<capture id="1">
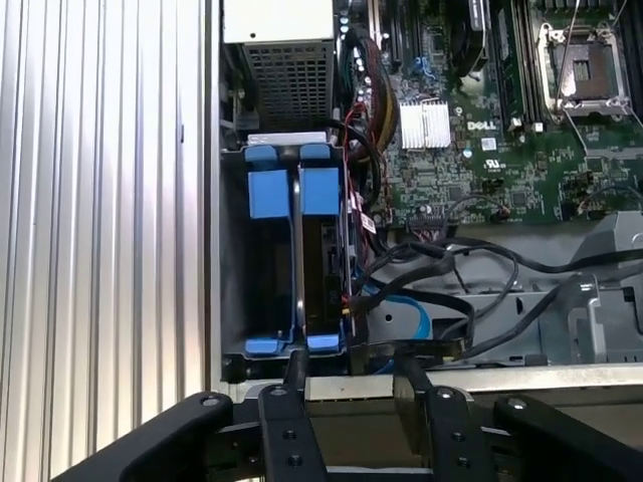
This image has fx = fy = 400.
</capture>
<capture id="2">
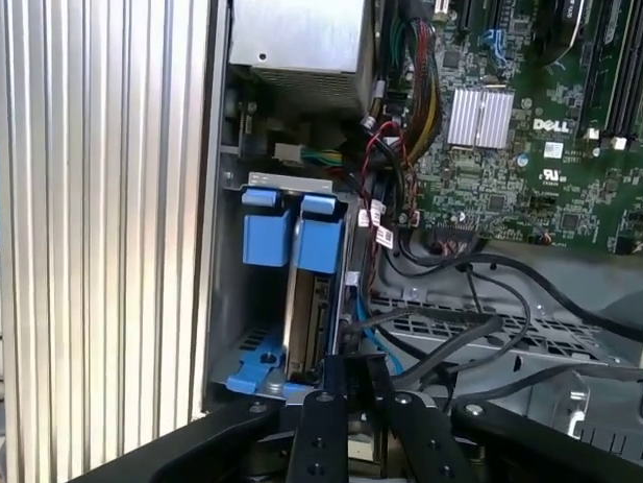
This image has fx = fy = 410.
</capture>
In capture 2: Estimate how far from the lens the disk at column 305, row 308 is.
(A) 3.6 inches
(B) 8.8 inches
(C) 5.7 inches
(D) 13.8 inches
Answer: (B) 8.8 inches
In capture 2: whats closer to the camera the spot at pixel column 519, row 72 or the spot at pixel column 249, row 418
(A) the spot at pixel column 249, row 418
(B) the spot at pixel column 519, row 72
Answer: (A) the spot at pixel column 249, row 418
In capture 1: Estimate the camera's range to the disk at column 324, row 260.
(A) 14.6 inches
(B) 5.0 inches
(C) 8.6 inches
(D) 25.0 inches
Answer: (C) 8.6 inches
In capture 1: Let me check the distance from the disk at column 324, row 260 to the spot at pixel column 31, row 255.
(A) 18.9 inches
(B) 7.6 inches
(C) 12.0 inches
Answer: (C) 12.0 inches
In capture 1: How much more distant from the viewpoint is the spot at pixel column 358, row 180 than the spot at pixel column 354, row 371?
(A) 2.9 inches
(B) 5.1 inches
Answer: (B) 5.1 inches
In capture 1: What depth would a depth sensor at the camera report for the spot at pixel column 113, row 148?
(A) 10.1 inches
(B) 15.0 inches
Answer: (B) 15.0 inches
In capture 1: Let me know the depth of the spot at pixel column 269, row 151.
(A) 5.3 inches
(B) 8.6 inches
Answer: (B) 8.6 inches
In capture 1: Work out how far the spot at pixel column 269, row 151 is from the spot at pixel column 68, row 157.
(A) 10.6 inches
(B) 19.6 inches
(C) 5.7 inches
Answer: (A) 10.6 inches
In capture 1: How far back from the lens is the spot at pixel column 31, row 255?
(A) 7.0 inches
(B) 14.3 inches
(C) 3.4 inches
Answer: (B) 14.3 inches
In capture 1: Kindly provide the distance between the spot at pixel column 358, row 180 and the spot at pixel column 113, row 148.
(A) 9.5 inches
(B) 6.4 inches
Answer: (A) 9.5 inches
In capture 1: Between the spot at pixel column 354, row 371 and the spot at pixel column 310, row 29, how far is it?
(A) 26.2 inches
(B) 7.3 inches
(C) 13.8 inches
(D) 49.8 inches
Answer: (B) 7.3 inches
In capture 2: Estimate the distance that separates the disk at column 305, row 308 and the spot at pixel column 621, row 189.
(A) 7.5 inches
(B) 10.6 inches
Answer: (B) 10.6 inches
